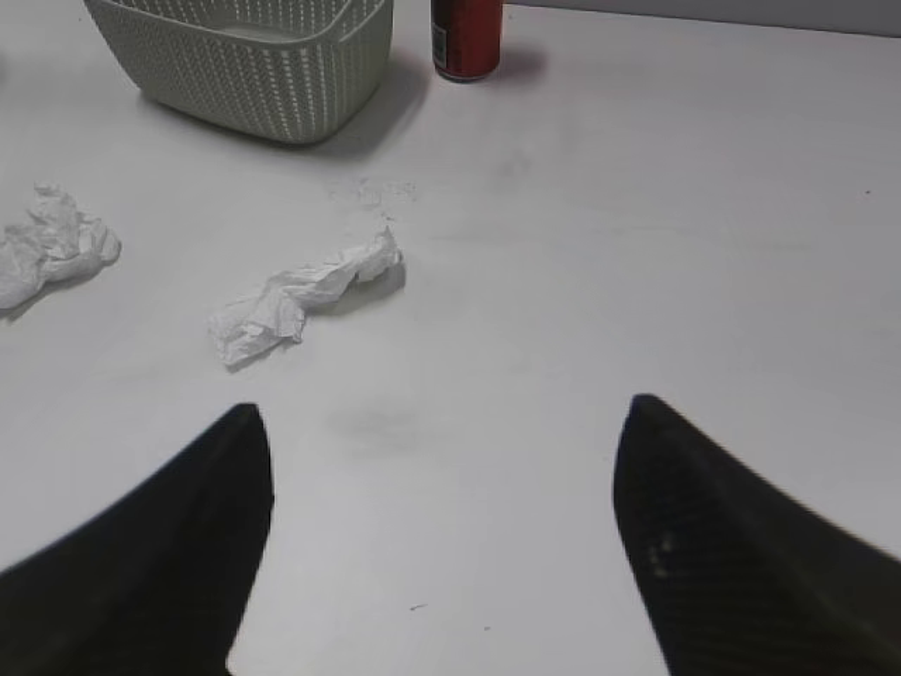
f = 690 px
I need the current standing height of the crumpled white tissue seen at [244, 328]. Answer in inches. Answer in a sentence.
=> Its top is 1.1 in up.
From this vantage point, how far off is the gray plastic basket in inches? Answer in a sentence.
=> It's 17.4 in away.
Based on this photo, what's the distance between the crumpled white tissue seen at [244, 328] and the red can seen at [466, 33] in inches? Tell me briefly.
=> approx 11.2 in
